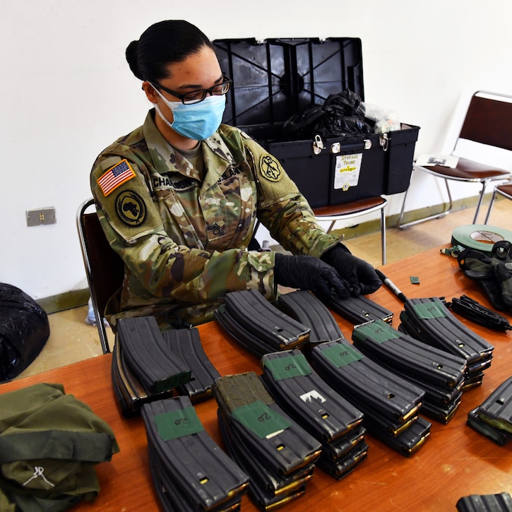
the black-framed eyeglasses @ (x=200, y=92) camera range (centimeters) = 122.1
the green tape roll @ (x=484, y=237) depth (from camera) (centimeters) = 136.2
the blue surgical face mask @ (x=195, y=116) distance from the green tape roll @ (x=484, y=237) (centimeters) = 63.3
depth at the blue surgical face mask @ (x=195, y=116) (centimeters) = 123.6
